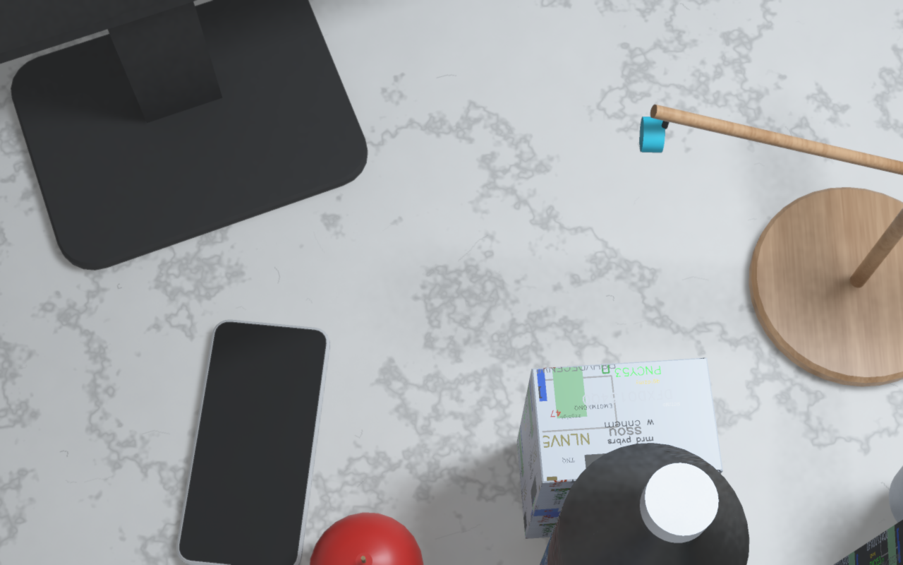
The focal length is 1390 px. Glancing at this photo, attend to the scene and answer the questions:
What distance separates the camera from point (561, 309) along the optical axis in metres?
0.930

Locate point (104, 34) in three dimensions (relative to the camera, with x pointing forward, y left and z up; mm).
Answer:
(1004, 250, 179)

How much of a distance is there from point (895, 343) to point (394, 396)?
1.078 feet

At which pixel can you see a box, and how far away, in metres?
(606, 421), 0.741 metres

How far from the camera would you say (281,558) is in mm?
861

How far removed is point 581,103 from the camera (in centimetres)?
98.6

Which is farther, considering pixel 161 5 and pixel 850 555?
pixel 161 5

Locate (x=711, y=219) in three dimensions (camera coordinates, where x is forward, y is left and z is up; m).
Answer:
(0.955, -0.178, 0.043)

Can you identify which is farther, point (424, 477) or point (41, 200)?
point (41, 200)

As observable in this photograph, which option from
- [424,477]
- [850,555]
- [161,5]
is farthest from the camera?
[424,477]

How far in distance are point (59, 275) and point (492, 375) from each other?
0.299m

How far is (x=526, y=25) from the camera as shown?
3.310 ft

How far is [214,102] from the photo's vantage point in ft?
3.192

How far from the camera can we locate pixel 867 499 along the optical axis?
0.886 metres

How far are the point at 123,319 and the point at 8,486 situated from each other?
129mm

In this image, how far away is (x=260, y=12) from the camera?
3.279 ft

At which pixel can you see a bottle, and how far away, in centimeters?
(650, 513), 56.8 centimeters

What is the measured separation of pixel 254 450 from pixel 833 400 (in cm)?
37.7

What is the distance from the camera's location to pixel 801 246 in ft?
3.060
